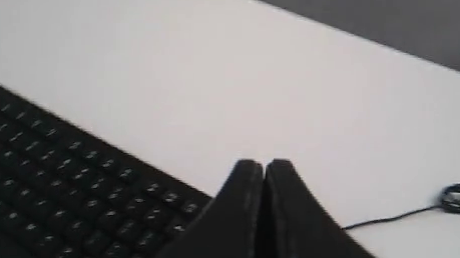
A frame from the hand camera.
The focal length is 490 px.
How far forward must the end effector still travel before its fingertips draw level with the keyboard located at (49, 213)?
22.5 centimeters
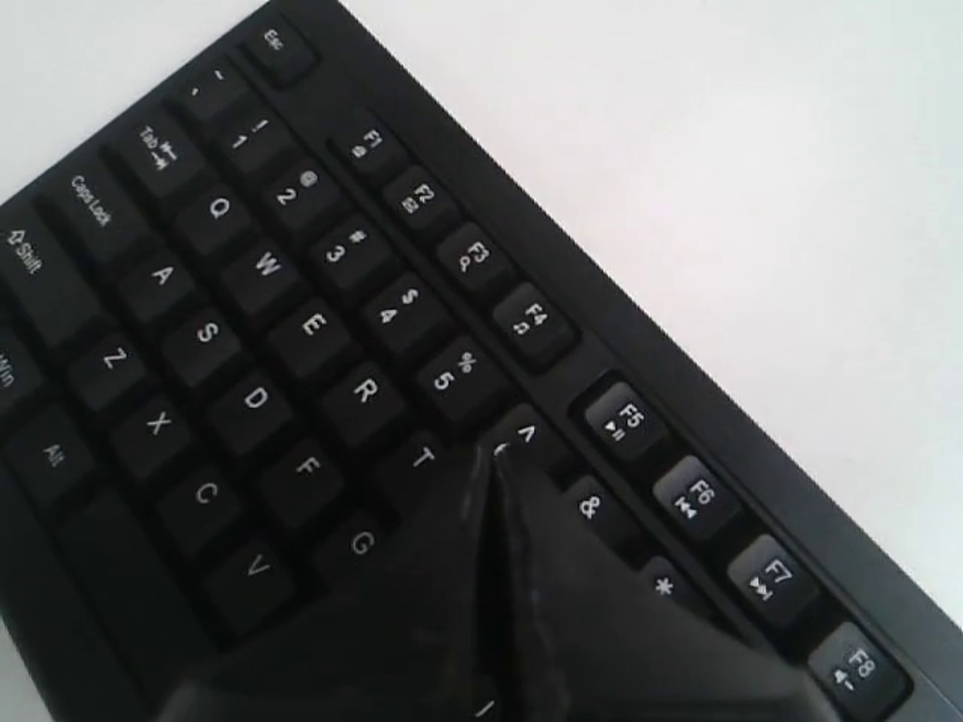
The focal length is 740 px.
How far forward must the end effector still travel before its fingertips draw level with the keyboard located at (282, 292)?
5.6 centimeters
